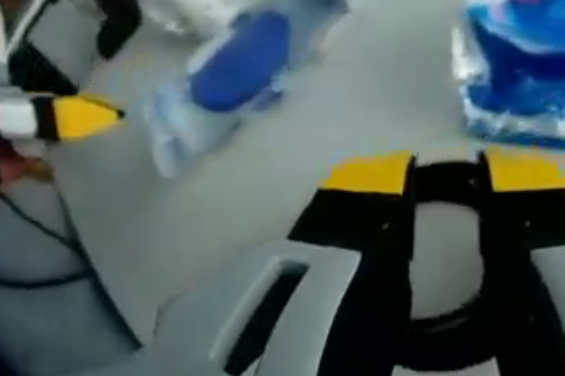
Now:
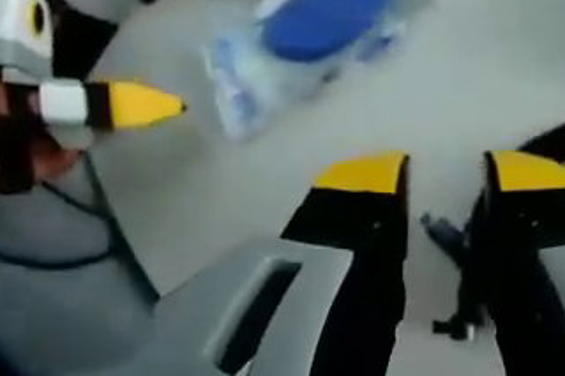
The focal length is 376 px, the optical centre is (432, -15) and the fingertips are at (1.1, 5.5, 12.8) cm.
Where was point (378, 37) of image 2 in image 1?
[272, 92]
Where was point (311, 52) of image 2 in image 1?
[225, 103]
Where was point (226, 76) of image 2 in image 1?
[160, 125]
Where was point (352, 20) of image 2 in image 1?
[257, 75]
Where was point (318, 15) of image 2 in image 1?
[232, 70]
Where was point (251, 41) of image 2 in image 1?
[181, 94]
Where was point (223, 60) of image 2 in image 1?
[158, 111]
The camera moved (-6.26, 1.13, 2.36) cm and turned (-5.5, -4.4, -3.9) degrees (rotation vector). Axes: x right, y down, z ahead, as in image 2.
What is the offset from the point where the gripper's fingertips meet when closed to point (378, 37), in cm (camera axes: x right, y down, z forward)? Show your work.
Same point in image 1: (272, 92)
Lens distortion: too large to triangulate
Estimated depth ≈ 22.4 cm
Right of the camera = (x − centre x) × depth / focal length = (378 − 432) × 22.4 / 376 = -3.2 cm
Down from the camera = (y − centre y) × depth / focal length = (37 − (-15)) × 22.4 / 376 = 3.1 cm
From the fingertips = (right, down, depth) − fingertips = (-3.2, 3.1, 22.4) − (1.1, 5.5, 12.8) = (-4.3, -2.4, 9.6) cm
Is that point where the fingertips would close? no
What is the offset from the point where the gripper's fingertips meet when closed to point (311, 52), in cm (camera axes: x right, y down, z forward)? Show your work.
Same point in image 1: (225, 103)
Lens distortion: too large to triangulate
Estimated depth ≈ 23.7 cm
Right of the camera ≈ -8.0 cm
Down from the camera ≈ 4.4 cm
From the fingertips = (right, down, depth) − fingertips = (-8.0, 4.4, 23.7) − (1.1, 5.5, 12.8) = (-9.1, -1.1, 10.9) cm
Is that point where the fingertips would close? no
